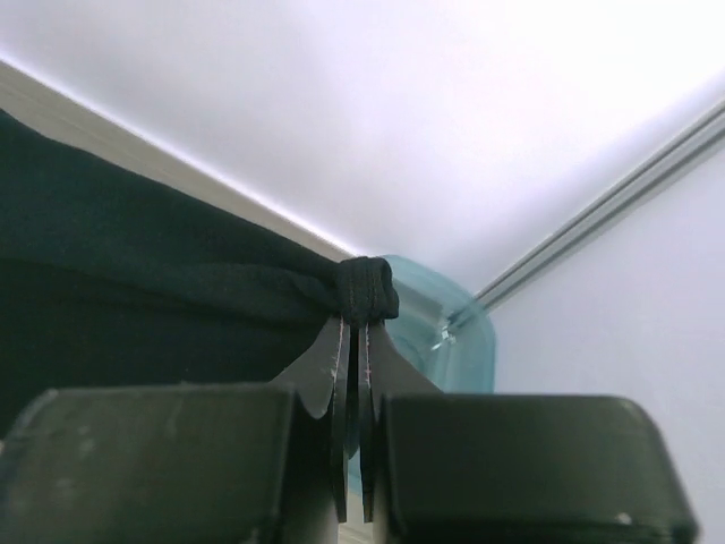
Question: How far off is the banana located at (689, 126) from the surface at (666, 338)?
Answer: This photo doesn't show any banana.

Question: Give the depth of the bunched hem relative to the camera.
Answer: It's 13.7 cm away.

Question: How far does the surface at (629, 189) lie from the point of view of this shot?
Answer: The surface at (629, 189) sits about 56.5 cm away.

